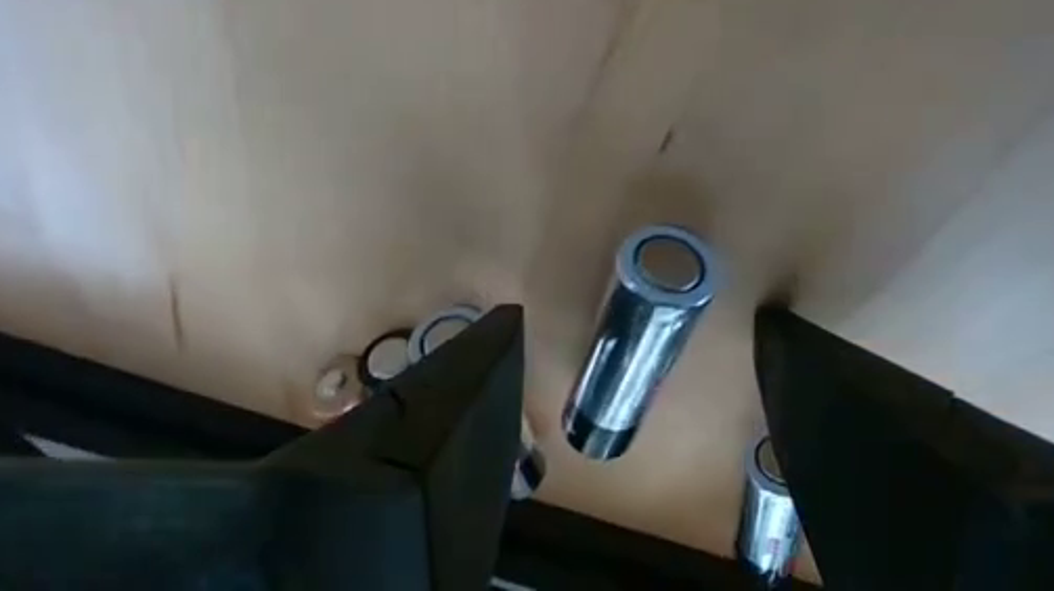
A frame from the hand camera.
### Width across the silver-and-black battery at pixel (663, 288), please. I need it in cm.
1.3cm, roughly.

